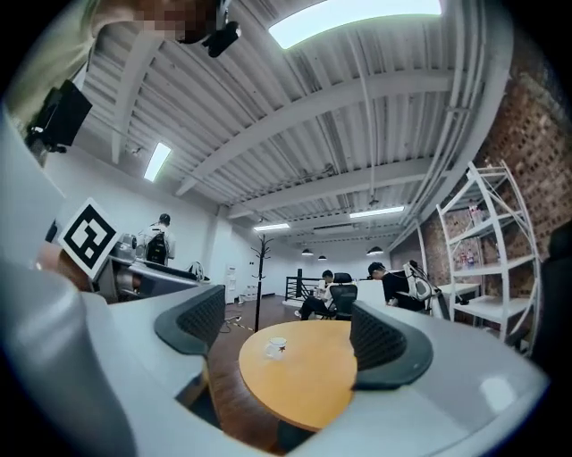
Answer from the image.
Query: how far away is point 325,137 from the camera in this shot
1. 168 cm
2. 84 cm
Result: 1
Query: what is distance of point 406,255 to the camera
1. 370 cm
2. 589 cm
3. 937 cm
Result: 1
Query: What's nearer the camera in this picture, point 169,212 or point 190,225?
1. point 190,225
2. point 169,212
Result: 2
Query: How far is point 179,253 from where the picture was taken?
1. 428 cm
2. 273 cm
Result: 2
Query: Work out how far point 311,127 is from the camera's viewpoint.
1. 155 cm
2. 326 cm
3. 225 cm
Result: 1
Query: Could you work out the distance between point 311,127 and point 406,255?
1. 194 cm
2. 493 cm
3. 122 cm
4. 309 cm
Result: 2
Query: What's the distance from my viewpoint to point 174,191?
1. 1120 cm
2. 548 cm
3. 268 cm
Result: 3
